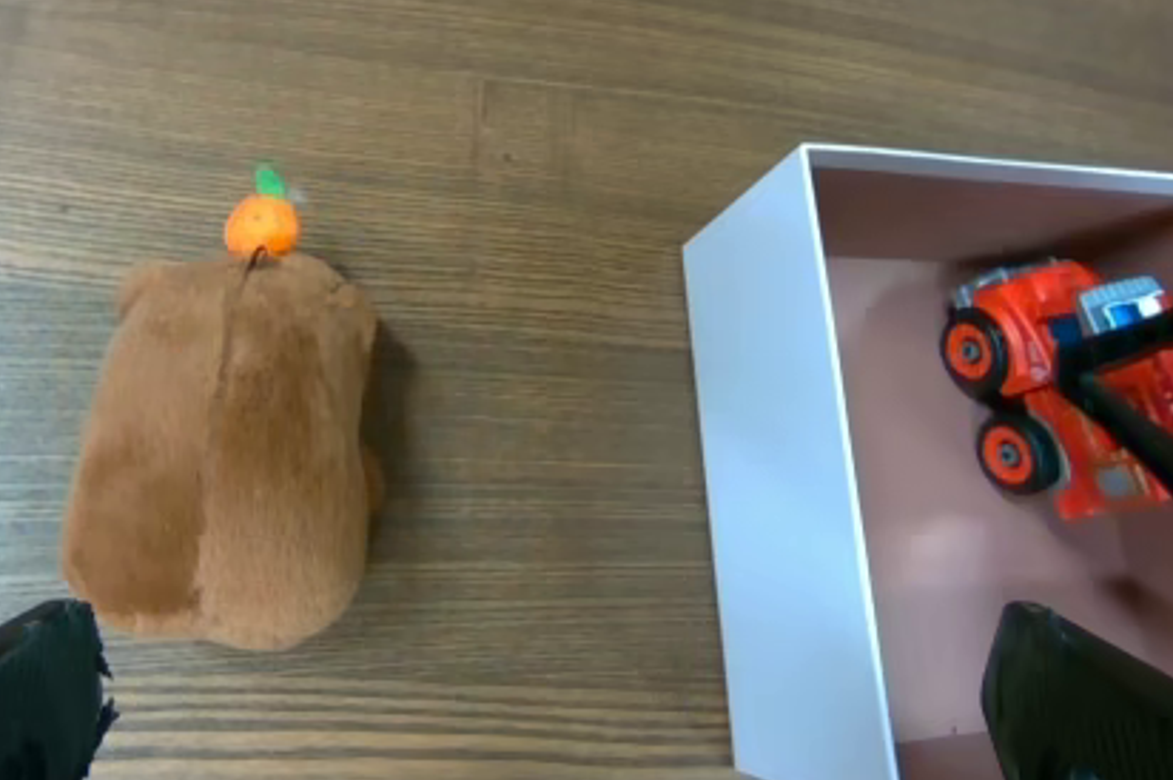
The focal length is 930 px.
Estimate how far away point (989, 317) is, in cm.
34.9
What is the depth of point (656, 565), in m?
0.326
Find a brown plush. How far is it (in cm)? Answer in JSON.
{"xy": [226, 485], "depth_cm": 21.4}
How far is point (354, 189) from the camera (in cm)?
33.5
